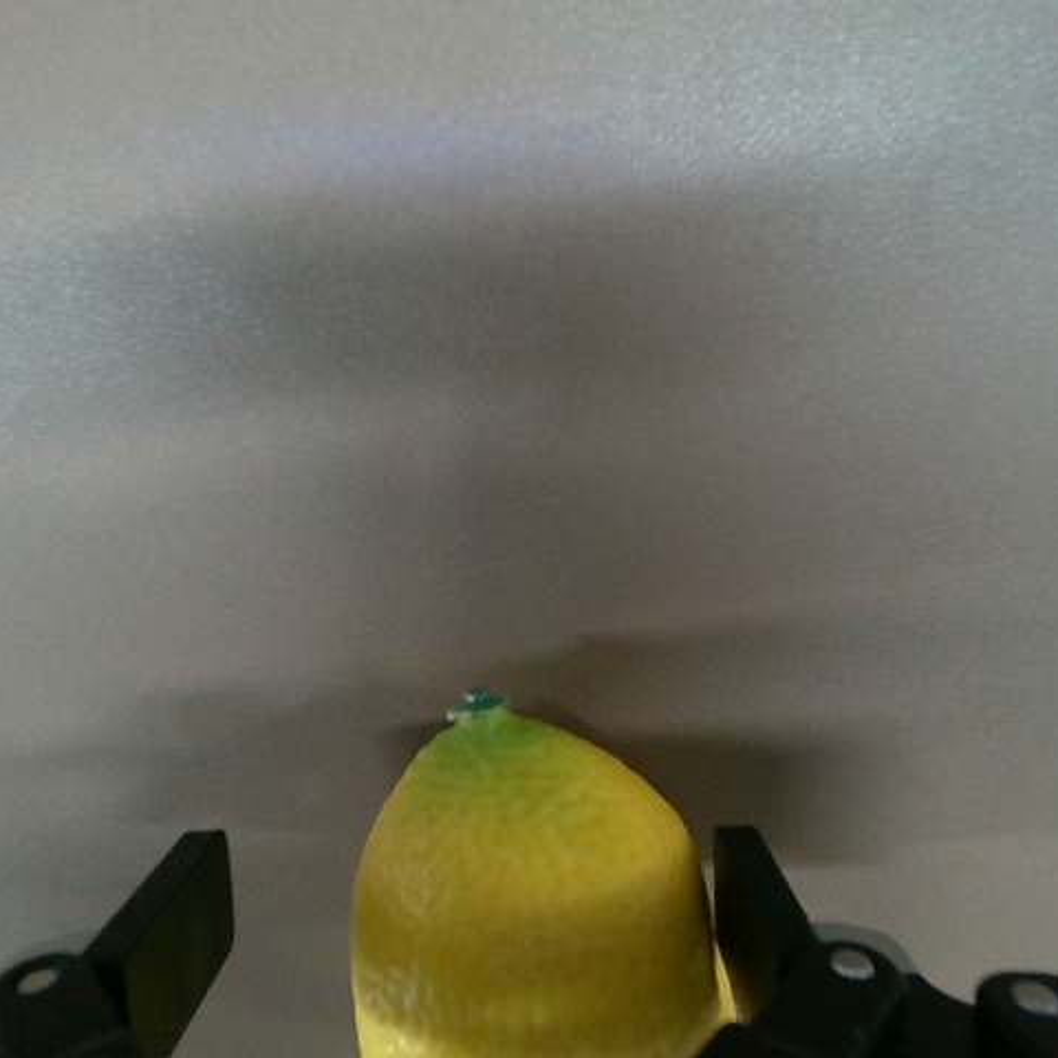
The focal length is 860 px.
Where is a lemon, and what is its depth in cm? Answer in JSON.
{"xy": [532, 913], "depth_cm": 12.4}
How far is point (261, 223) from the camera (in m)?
0.138
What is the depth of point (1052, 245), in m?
0.122
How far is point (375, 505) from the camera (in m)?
0.151
